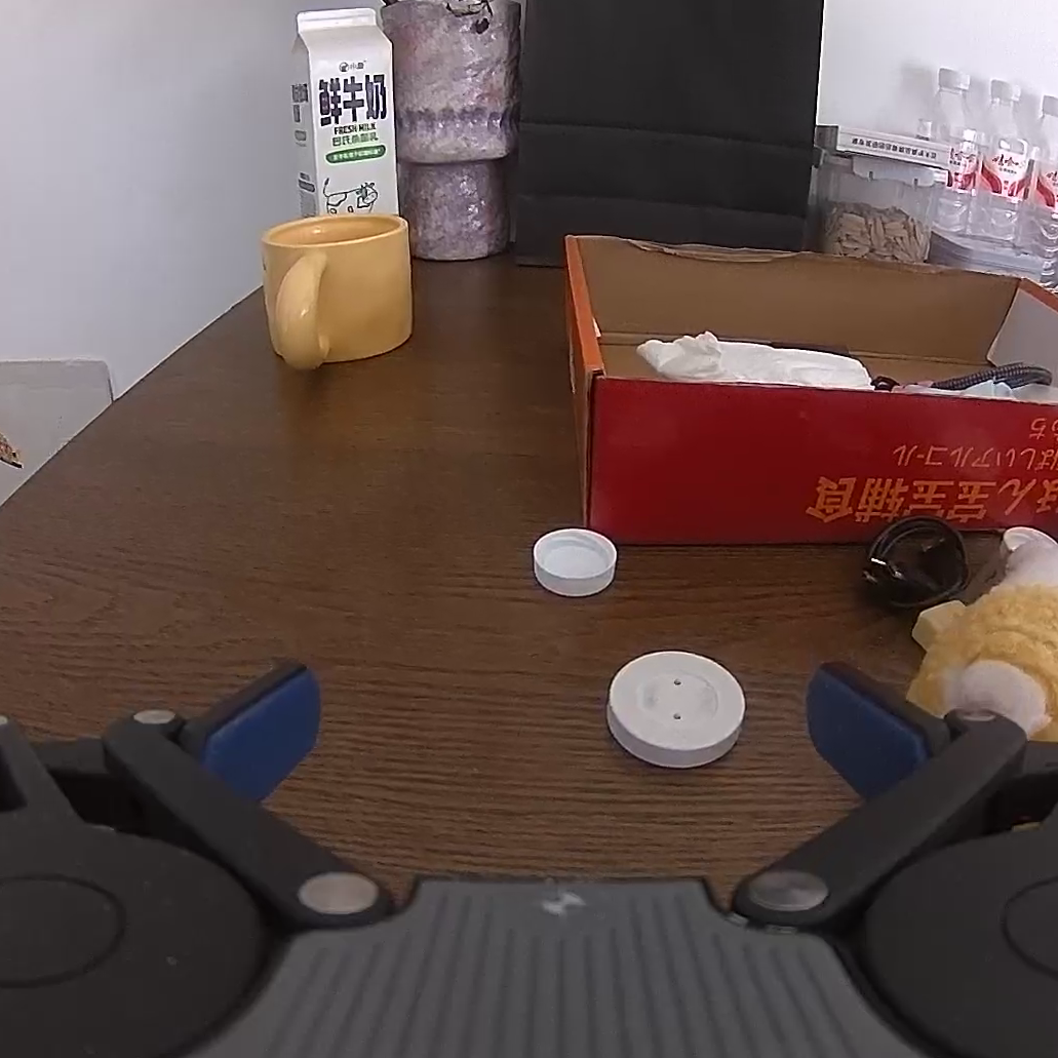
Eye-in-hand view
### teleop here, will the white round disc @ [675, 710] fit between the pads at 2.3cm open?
no

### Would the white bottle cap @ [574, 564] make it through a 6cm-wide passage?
yes

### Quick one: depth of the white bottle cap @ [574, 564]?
approximately 27.2cm

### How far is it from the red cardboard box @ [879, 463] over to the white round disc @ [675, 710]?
approximately 13.1cm

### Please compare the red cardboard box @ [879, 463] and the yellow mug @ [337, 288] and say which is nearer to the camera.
the red cardboard box

